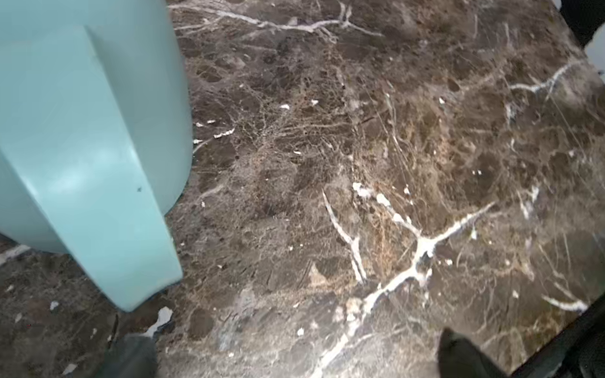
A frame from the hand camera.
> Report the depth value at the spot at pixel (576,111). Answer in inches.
Close to 16.6 inches.
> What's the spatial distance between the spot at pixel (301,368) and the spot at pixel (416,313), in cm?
Just about 10.2 centimeters.
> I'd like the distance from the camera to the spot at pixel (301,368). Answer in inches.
Estimated at 8.8 inches.
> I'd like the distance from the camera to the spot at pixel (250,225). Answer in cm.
Depth: 23.7 centimeters.
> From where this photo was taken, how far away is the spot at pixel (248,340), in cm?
21.7 centimeters.
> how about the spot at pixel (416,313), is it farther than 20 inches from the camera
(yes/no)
no
